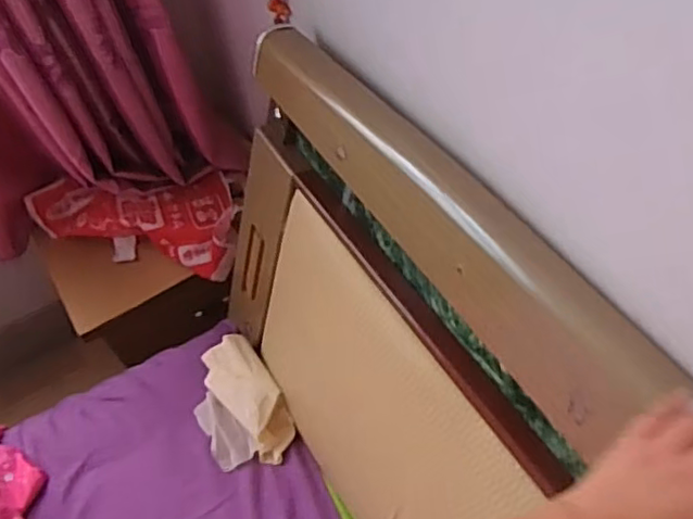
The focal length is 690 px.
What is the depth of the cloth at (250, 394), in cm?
100.8
